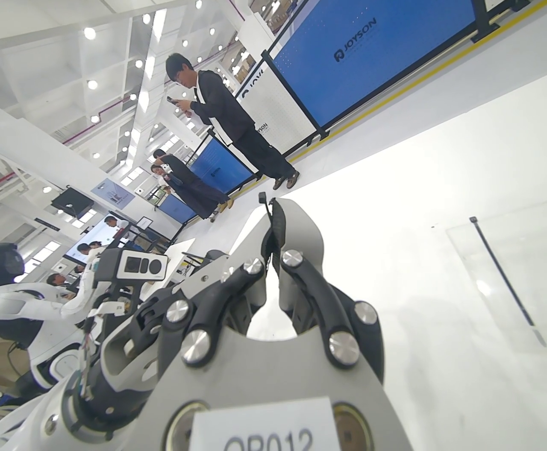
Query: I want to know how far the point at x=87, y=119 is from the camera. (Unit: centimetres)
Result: 406.9 centimetres
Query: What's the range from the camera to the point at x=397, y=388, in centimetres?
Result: 17.7 centimetres
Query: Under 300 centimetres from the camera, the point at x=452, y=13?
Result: yes
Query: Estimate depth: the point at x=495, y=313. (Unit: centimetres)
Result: 16.5 centimetres
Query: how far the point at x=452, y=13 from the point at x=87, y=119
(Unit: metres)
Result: 6.049 metres
